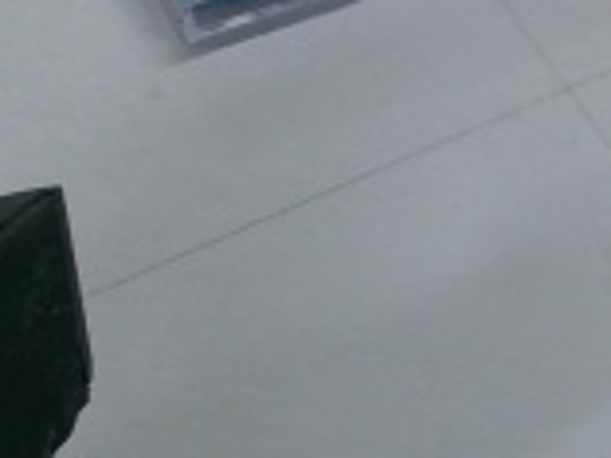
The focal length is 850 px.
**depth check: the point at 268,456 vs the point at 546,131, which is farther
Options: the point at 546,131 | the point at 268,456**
the point at 546,131

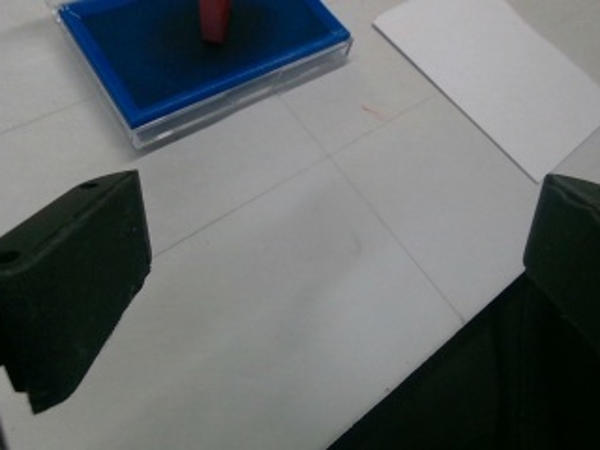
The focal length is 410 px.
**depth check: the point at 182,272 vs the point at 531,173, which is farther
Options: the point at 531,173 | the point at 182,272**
the point at 531,173

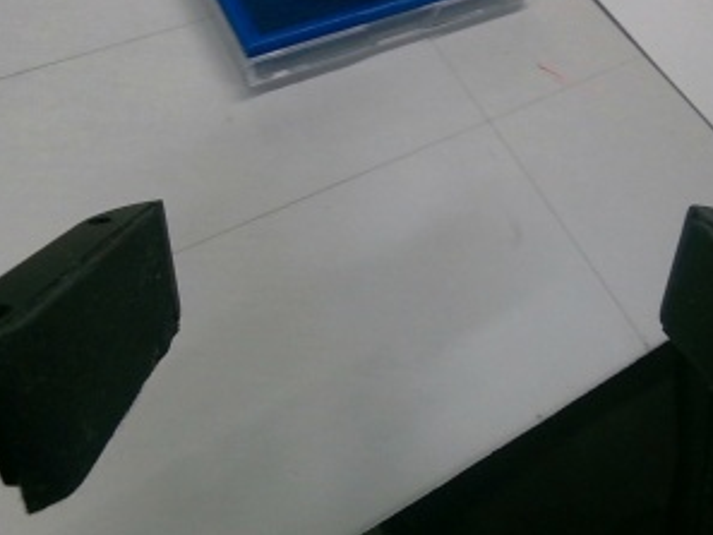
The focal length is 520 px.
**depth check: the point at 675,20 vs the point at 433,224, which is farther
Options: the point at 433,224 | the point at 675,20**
the point at 675,20

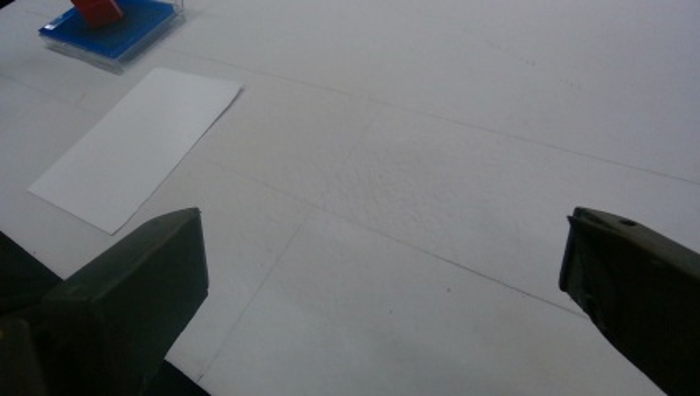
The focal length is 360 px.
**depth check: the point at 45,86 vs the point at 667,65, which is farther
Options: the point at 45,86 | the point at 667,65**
the point at 45,86

